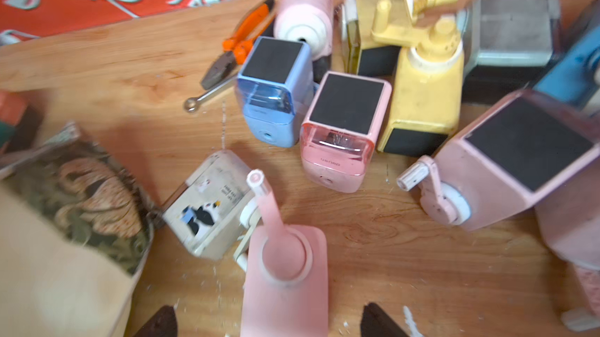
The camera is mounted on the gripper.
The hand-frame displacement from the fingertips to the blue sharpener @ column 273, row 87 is 0 inches right, 3 inches up and 6 inches forward.
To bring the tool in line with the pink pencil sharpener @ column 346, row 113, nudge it right.
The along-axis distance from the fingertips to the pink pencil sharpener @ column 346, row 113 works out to 5 inches.
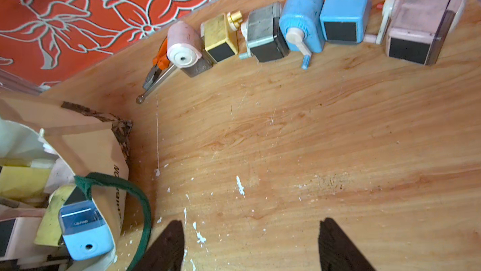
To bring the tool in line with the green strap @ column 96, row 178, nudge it left.
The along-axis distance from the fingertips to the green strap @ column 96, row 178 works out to 6 inches.
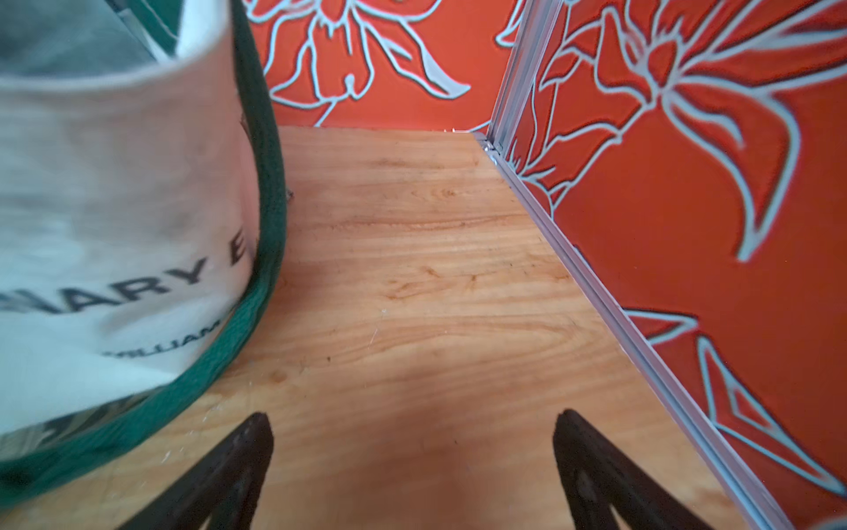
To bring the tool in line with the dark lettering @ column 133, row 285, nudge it left.
